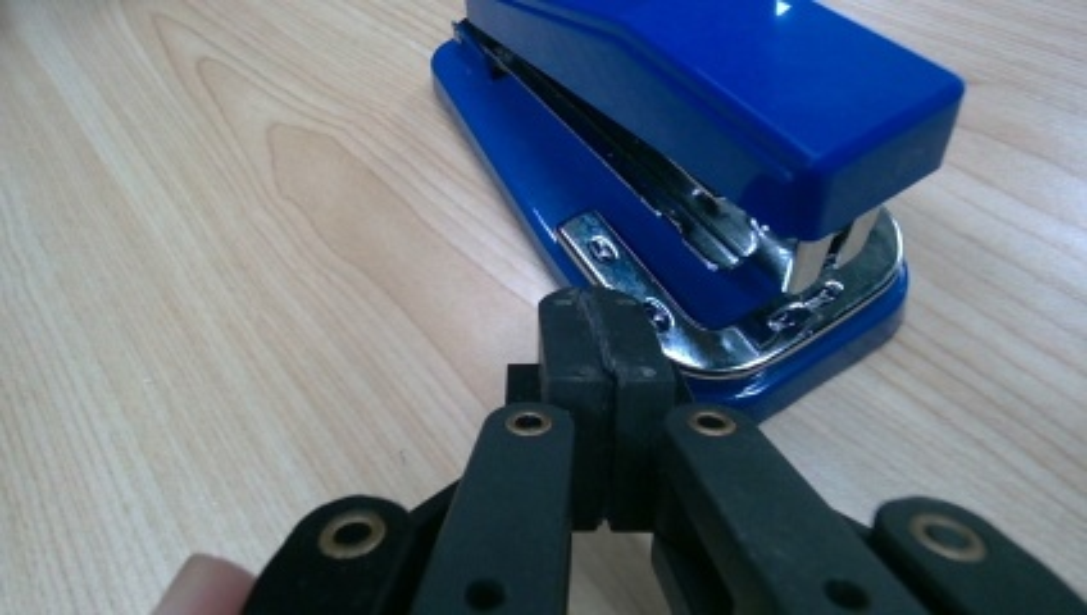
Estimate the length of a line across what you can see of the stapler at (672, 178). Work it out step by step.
Actual size ≈ 11.0 cm
Edge pixels: (454, 117), (901, 242)
Size in the image = sqrt((901 - 454)^2 + (242 - 117)^2) = 464 px
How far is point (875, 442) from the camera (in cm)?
9.8
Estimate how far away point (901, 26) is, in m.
0.151
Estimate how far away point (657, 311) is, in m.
0.092
